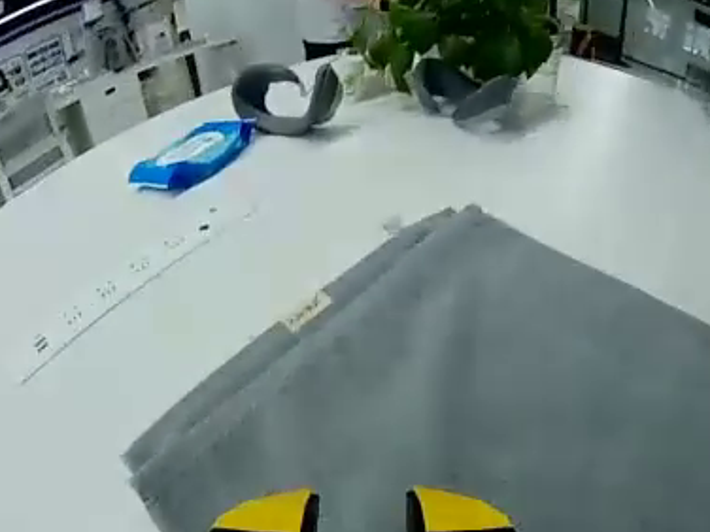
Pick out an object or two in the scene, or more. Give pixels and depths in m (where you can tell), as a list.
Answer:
- white table (33, 417)
- blue packet (185, 153): 0.500 m
- plant (471, 17): 0.526 m

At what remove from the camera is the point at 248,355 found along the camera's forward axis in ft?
0.843

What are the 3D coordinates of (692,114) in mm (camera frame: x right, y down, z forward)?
(1009, -509, 834)

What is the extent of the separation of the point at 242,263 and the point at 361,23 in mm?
548

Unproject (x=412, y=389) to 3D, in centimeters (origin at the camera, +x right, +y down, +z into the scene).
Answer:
(3.4, 7.2, 22.6)

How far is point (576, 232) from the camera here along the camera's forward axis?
0.343 m

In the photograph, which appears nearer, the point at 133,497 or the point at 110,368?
the point at 133,497

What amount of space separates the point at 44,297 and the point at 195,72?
3.797 m

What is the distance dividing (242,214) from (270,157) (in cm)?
14.6

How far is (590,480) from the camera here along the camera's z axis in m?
0.165

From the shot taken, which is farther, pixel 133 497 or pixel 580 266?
pixel 580 266

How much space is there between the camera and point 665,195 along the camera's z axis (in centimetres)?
40.8

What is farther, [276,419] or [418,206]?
[418,206]

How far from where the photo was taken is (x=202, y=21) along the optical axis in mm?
2881

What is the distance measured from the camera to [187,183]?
470 millimetres

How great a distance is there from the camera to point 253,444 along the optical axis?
20.5cm

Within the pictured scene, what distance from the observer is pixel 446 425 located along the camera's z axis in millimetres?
205

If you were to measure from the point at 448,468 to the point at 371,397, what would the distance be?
63mm
